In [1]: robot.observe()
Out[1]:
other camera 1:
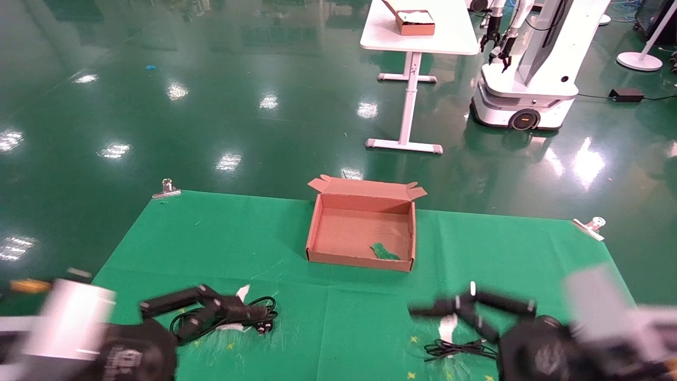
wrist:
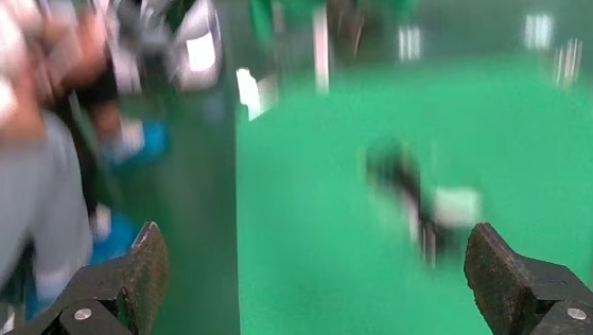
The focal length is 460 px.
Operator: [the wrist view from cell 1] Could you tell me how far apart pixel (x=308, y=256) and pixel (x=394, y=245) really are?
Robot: Approximately 3.7 inches.
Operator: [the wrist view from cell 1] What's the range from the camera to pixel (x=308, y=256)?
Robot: Approximately 19.4 inches.
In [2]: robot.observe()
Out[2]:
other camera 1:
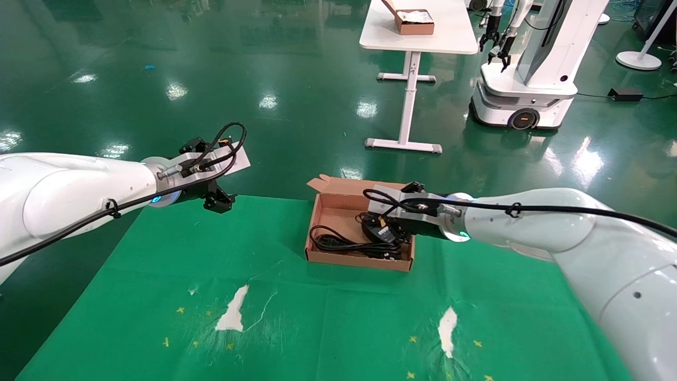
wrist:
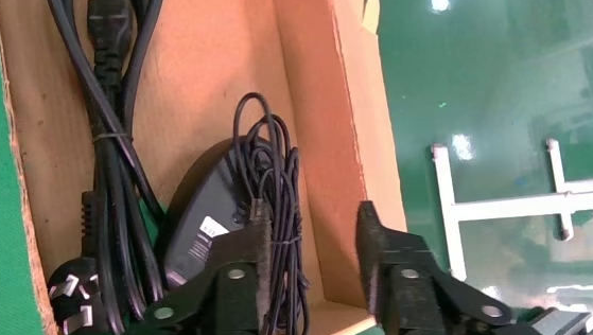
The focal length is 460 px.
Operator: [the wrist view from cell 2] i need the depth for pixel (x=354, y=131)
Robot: Approximately 11.3 inches.
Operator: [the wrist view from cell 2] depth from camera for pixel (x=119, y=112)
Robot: Approximately 8.9 inches.
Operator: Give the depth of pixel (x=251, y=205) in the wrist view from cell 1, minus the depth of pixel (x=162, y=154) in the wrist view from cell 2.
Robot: 11.5 inches.
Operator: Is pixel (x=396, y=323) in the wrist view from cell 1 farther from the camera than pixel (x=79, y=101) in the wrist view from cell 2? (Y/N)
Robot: Y.
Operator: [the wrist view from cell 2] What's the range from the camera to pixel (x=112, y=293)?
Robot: Approximately 7.8 inches.
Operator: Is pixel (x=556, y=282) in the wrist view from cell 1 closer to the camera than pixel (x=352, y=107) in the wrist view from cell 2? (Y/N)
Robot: Y.
